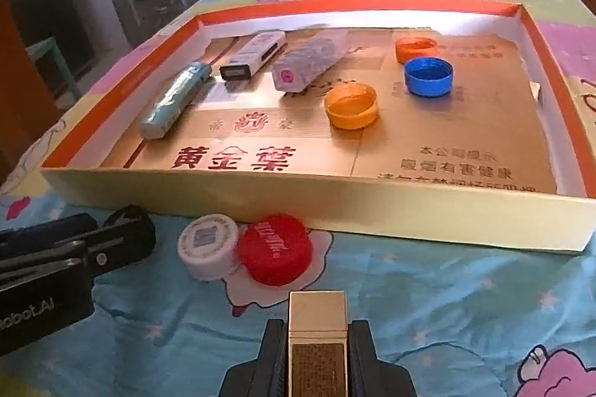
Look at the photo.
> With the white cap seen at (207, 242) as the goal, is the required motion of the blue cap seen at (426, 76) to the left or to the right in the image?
left
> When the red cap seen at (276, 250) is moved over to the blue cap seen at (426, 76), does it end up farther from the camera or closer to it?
farther
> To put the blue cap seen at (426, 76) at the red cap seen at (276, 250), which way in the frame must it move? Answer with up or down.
down
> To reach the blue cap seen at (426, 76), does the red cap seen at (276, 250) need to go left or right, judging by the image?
right
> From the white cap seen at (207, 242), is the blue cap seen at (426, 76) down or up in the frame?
up
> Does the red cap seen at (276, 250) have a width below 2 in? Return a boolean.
true
